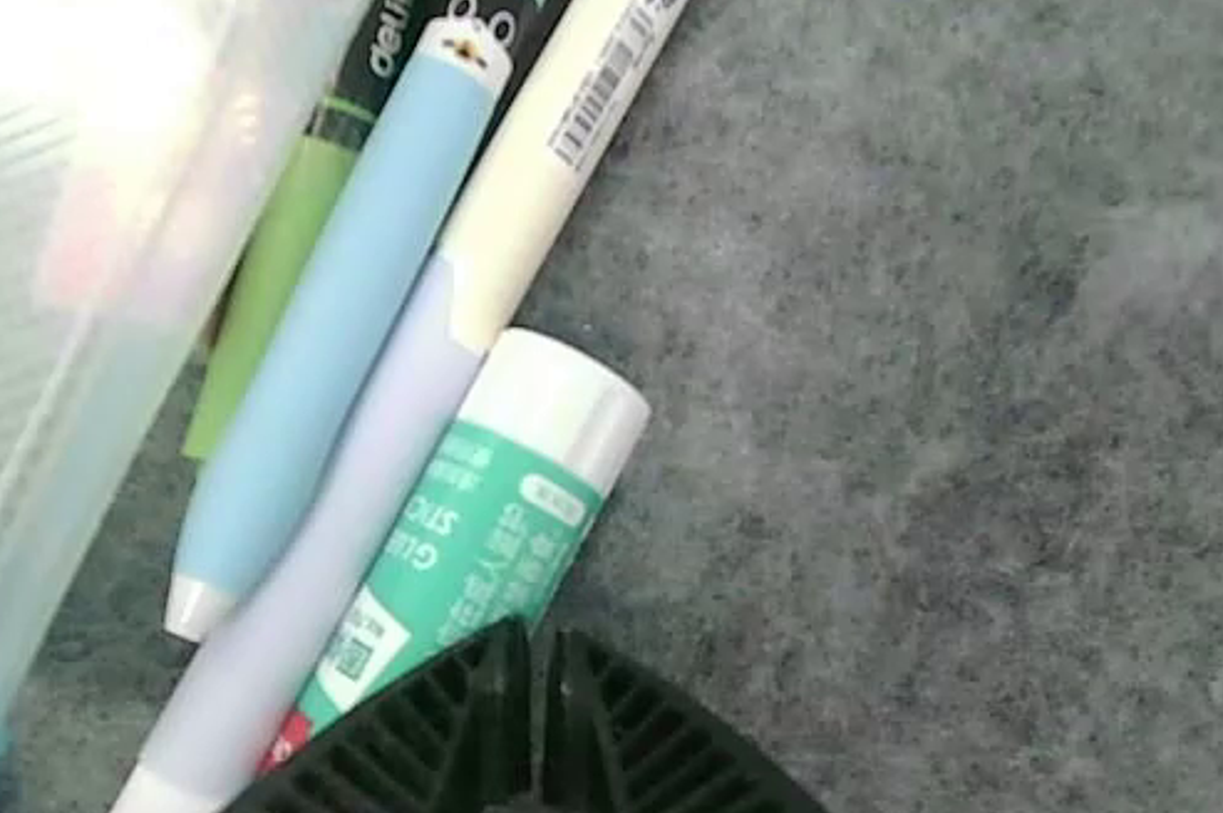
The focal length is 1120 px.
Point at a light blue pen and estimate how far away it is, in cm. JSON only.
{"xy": [363, 249], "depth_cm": 12.8}
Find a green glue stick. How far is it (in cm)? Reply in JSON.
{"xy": [472, 541], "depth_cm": 12.3}
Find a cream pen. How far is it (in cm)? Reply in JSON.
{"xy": [547, 135], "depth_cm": 13.2}
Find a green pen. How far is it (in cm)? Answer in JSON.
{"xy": [269, 276], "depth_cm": 13.0}
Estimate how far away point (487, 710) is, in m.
0.113
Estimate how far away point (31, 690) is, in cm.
12.9
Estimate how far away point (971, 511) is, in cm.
14.6
